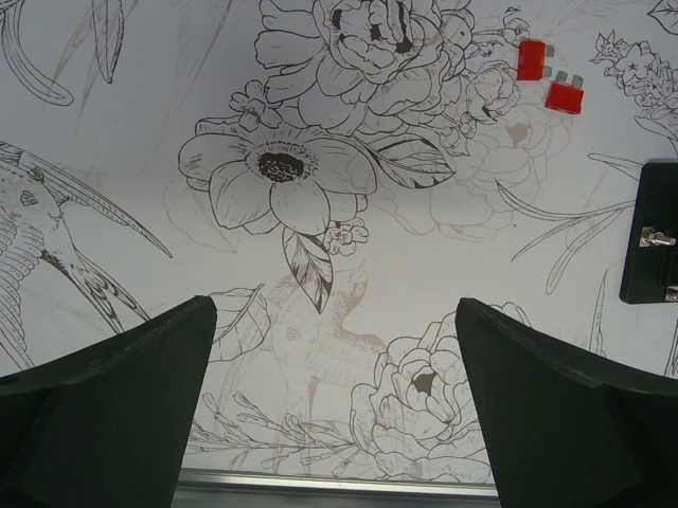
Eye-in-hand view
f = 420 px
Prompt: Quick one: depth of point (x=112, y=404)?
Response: About 3.3 inches

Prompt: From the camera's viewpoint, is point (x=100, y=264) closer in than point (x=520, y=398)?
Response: No

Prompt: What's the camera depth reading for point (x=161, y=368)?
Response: About 4.2 inches

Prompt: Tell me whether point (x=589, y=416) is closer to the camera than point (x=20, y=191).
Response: Yes

